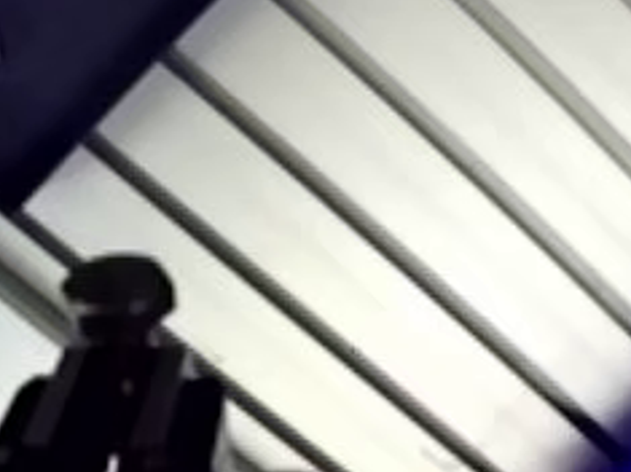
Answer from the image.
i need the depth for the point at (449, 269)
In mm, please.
447 millimeters

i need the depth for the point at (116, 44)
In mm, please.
407 millimeters

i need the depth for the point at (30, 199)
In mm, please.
409 millimeters

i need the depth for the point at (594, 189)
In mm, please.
433 millimeters

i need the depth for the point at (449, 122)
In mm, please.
424 millimeters

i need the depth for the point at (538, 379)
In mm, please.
473 millimeters

